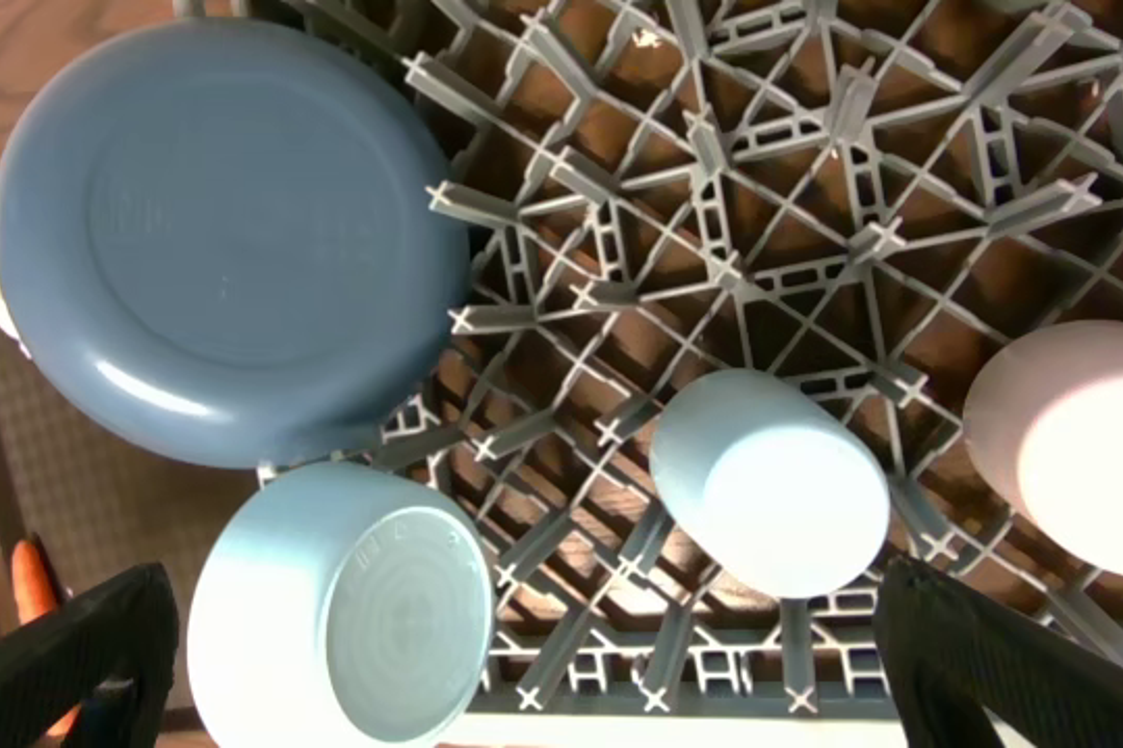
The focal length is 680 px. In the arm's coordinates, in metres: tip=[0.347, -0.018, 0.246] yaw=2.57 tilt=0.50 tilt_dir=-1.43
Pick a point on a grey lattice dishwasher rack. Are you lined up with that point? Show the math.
Grey lattice dishwasher rack: at (1113, 169)
Going straight down, the gripper lands at: (680, 444)
Error right in the picture ≈ 0.154 m
Error up in the picture ≈ 0.105 m
Picture right, in the arm's axes = (cos(yaw), sin(yaw)) = (cos(2.57), sin(2.57)) = (-0.841, 0.541)
Picture up, in the arm's axes = (-sin(yaw), cos(yaw)) = (-0.541, -0.841)
Move = error right * picture right + error up * picture up = 0.154 * (-0.841, 0.541) + 0.105 * (-0.541, -0.841) = (-0.186, -0.005) m
Goal = tip + move = (0.347, -0.018) + (-0.186, -0.005) = (0.161, -0.023) m
Length of the move = sqrt((-0.186)^2 + (-0.005)^2) = 0.186 m
Lined up (within 0.02 m)? 0.186 >= 0.02, so no
